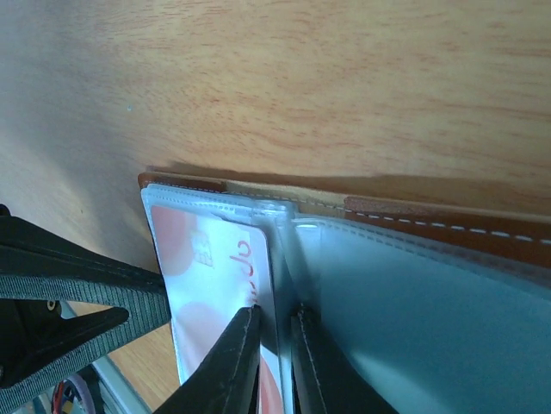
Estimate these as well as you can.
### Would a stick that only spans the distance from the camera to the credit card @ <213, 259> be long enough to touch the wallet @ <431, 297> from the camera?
Yes

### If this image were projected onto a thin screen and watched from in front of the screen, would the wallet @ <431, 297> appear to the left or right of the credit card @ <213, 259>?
Right

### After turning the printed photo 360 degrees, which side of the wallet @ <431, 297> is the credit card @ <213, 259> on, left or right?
Left

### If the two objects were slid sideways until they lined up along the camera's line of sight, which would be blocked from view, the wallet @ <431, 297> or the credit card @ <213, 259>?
The credit card

